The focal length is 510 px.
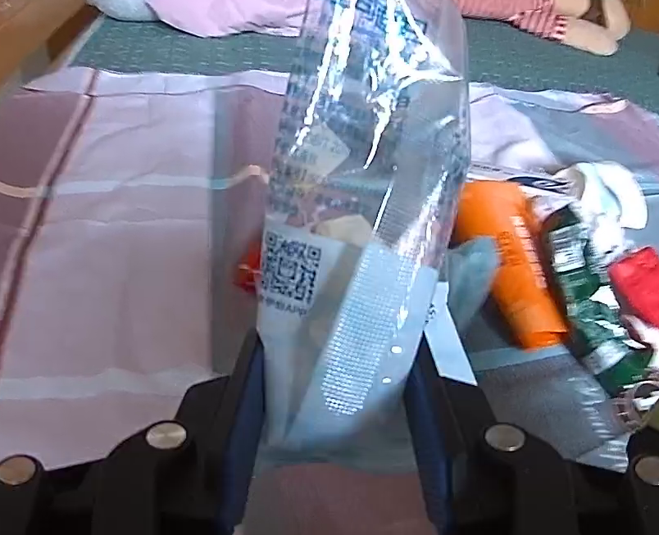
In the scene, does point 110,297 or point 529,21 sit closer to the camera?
point 110,297

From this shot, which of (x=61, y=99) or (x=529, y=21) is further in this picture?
(x=529, y=21)

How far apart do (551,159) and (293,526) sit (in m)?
0.488

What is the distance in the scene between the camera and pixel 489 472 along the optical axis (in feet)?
0.238

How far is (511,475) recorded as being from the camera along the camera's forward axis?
0.226 feet

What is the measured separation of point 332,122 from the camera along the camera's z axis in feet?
0.298

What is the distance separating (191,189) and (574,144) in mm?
473

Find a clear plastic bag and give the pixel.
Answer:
[370, 150]

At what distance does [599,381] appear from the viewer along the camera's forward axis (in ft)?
1.027

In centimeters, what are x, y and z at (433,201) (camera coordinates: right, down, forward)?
(2.0, -1.2, 9.4)

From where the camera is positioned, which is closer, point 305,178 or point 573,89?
point 305,178

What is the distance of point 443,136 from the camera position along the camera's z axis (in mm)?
92

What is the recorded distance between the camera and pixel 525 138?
22.17 inches

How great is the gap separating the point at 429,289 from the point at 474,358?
0.809ft

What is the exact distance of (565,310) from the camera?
12.82 inches

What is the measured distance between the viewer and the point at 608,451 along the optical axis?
27.5cm

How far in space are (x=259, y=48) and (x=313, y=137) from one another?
68.8 centimetres

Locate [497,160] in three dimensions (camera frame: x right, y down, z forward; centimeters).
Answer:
(18.3, -11.4, 51.9)
